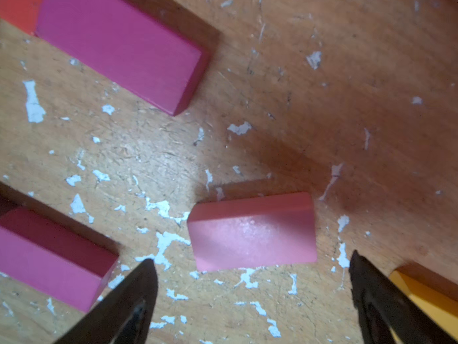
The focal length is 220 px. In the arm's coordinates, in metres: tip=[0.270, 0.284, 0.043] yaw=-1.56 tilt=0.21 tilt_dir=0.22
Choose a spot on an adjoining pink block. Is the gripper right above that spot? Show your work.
Adjoining pink block: pixel (255, 232)
Going straight down, the gripper lands at: (257, 244)
Offset right in the picture ≈ -0.002 m
Offset up in the picture ≈ 0.006 m
Picture right, in the arm's axes = (cos(yaw), sin(yaw)) = (cos(-1.56), sin(-1.56)) = (0.011, -1.000)
Picture up, in the arm's axes = (-sin(yaw), cos(yaw)) = (1.000, 0.011)
Move = offset right × picture right + offset up × picture up = -0.002 × (0.011, -1.000) + 0.006 × (1.000, 0.011) = (0.006, 0.002) m
Goal = tip + move = (0.270, 0.284) + (0.006, 0.002) = (0.276, 0.286) m
Length of the move = √(0.006² + 0.002²) = 0.006 m
Lined up (within 0.02 m)? 0.006 < 0.02, so yes
